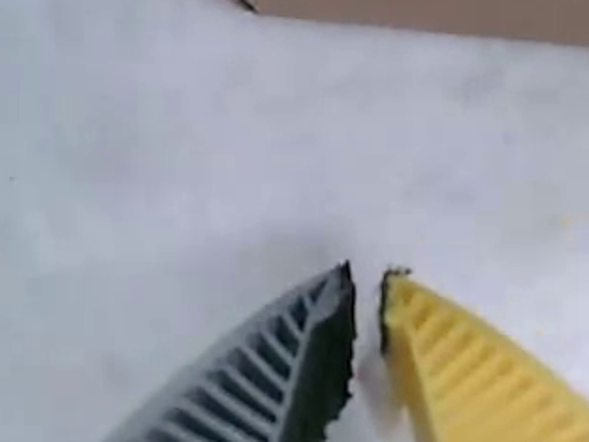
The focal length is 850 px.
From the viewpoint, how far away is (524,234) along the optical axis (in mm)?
141

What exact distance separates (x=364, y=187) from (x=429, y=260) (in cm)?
1.7

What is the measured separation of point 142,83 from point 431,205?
0.056m

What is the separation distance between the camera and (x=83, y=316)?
158mm

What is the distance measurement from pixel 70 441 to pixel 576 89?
107 millimetres

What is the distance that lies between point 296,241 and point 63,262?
4.2 centimetres

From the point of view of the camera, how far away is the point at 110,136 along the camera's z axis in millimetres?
156

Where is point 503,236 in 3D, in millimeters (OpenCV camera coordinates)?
(35, 3, 142)

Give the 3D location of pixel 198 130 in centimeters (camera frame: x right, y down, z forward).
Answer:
(-1.7, -1.6, 15.3)

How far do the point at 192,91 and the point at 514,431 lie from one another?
85 mm

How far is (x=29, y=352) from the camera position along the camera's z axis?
16.0 centimetres

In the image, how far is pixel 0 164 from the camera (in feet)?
0.526

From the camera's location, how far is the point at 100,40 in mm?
156

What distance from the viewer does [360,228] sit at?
14.7cm

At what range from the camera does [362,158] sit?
147mm

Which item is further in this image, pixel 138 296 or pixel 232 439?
pixel 138 296

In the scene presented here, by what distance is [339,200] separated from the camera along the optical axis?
148mm

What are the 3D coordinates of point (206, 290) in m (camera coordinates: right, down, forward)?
(-0.015, 0.012, 0.153)

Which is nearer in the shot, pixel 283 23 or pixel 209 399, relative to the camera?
pixel 209 399

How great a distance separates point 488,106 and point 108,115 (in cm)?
6.7

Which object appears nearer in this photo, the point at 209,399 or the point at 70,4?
the point at 209,399
